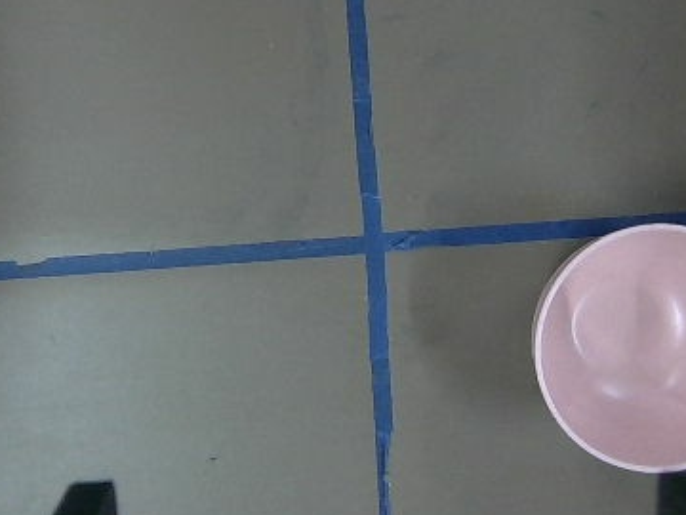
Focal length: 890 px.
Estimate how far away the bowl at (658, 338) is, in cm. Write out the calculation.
True span ≈ 12.1 cm
Edge pixels: (657, 224), (657, 472)
Apparent span = 472 − 224 = 248 px
Depth = focal length × true span ÷ apparent span = 890 × 12.1 ÷ 248 = 43.4 cm
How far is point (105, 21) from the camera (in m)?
0.46
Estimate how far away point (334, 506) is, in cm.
47.2
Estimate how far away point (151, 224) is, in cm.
46.5
